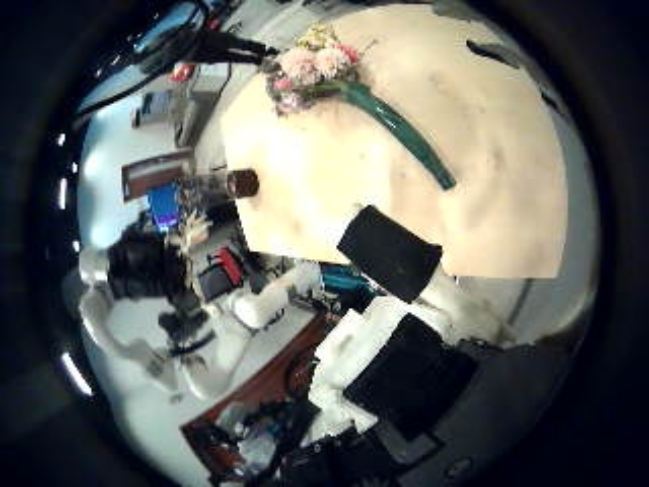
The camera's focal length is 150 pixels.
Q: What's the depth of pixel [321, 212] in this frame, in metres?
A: Roughly 0.436 m.
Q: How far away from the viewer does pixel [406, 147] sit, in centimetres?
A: Close to 23.2 cm.
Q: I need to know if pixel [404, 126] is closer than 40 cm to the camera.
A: Yes
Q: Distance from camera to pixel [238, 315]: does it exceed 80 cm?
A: No
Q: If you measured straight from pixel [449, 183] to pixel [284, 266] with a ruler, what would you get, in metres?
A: I get 1.746 m.
